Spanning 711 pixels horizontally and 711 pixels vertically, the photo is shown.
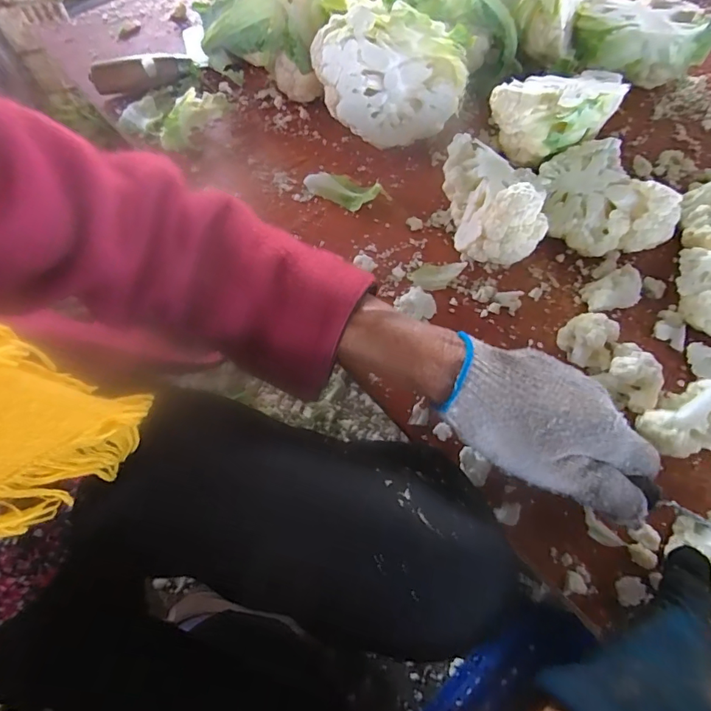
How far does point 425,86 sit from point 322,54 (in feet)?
0.295

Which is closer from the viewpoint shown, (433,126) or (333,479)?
(333,479)

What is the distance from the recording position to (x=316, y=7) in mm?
401

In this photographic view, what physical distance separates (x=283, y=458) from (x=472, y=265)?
0.232 meters

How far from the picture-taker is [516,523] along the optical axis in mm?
310

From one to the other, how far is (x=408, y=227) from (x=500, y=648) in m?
0.521

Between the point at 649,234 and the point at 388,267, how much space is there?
0.656 ft

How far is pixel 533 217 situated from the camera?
0.340m

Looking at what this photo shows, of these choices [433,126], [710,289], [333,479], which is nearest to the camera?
[333,479]

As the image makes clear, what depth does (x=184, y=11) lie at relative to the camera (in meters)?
0.546

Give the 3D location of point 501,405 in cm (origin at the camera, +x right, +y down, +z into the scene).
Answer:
(7.9, 2.7, 25.4)

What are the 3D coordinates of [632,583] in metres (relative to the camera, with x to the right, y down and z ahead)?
(0.172, 0.142, 0.290)

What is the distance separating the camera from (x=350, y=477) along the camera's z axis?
252 mm

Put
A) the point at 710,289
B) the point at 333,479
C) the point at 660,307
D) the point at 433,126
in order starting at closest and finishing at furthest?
the point at 333,479 → the point at 710,289 → the point at 660,307 → the point at 433,126

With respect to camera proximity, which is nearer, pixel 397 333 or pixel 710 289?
pixel 397 333

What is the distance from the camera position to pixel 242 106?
47.5cm

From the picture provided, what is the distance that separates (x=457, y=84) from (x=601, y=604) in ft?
1.325

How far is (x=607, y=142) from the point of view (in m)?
0.388

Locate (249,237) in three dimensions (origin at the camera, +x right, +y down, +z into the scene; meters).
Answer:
(-0.065, -0.072, 0.286)

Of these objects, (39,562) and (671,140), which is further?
(671,140)

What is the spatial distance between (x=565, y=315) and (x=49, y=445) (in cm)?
35.6

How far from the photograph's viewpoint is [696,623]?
0.765ft

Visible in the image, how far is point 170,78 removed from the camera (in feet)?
1.596
